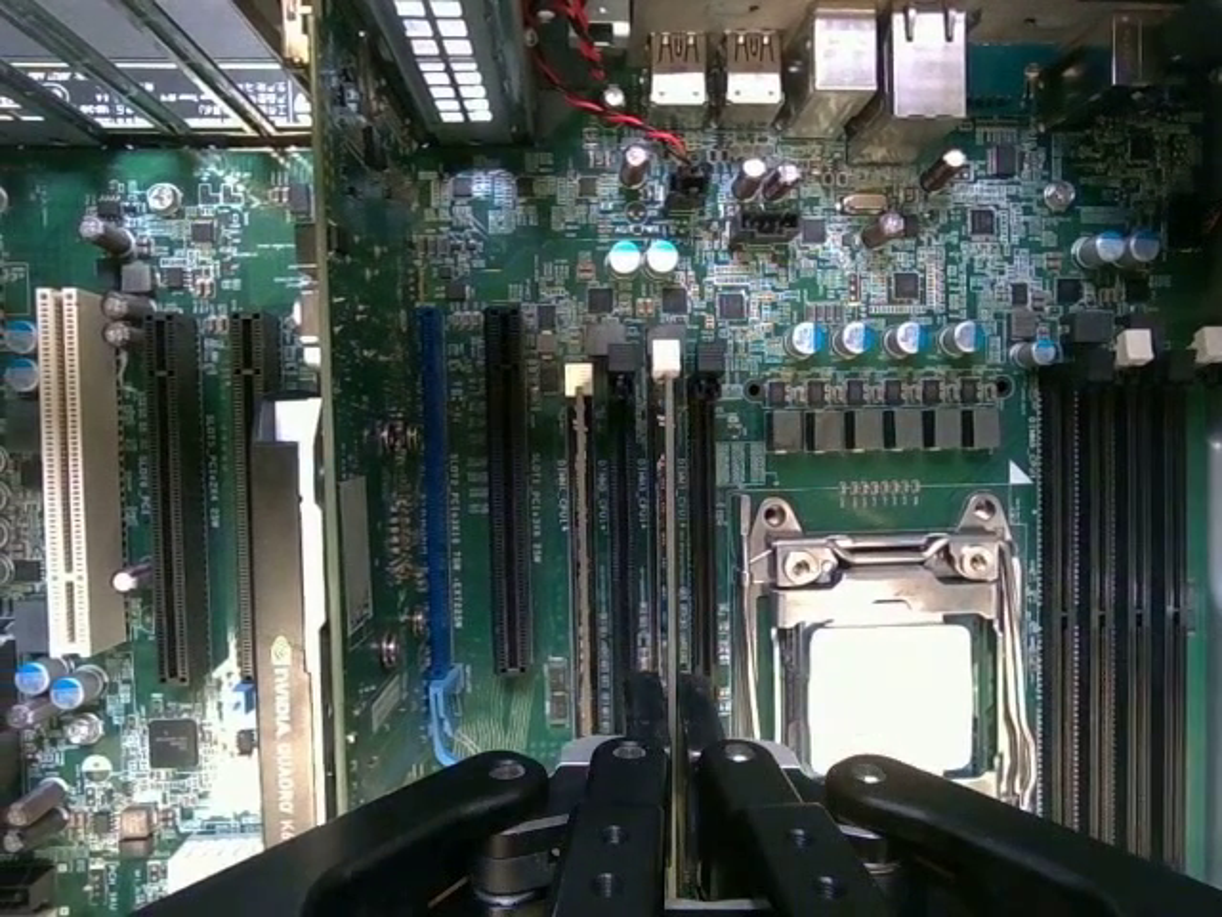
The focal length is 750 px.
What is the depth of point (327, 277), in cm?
11.8
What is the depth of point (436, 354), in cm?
18.8
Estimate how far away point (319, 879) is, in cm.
7.6
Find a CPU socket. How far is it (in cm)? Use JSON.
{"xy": [883, 650], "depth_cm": 19.0}
